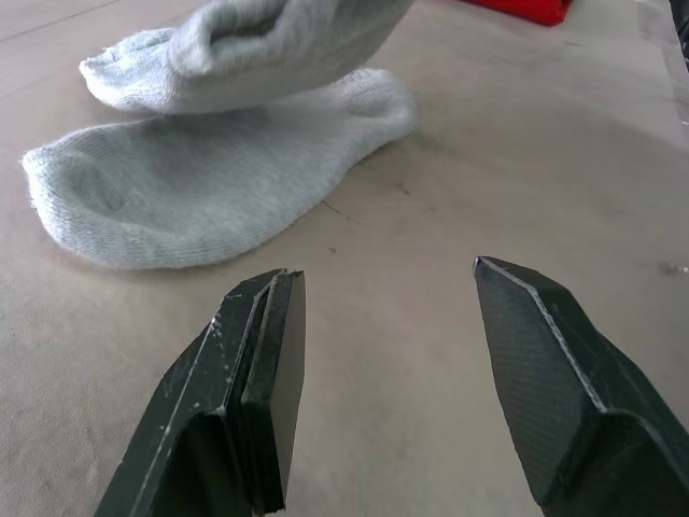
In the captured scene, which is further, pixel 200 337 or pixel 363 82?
pixel 363 82

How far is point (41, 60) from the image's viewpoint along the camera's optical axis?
0.198 meters

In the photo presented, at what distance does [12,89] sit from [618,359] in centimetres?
23.3

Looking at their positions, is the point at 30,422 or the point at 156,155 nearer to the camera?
the point at 30,422

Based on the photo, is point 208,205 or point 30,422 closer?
point 30,422

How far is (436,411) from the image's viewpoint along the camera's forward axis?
0.126m

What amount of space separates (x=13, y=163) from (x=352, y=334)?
132 millimetres

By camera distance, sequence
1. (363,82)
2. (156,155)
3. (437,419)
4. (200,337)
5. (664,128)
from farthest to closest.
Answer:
(664,128) → (363,82) → (156,155) → (437,419) → (200,337)

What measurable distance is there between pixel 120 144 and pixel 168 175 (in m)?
0.023

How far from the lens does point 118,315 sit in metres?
0.123

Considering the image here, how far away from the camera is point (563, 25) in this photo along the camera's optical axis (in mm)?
409

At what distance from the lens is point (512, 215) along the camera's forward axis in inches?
7.72

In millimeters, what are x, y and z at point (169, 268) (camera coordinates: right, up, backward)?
(-56, -4, -135)

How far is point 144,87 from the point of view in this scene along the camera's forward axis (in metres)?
0.171

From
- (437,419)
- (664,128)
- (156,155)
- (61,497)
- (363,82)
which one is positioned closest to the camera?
(61,497)

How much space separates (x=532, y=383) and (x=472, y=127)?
200 mm

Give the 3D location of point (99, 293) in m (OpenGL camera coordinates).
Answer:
(-0.073, -0.011, -0.125)

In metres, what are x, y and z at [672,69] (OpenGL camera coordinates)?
(0.299, 0.171, -0.383)

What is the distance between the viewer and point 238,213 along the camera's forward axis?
15.3cm

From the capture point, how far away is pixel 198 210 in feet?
0.496

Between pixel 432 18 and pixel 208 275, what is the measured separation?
1.025ft

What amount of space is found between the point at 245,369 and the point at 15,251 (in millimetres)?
109

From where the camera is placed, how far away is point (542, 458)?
0.066m
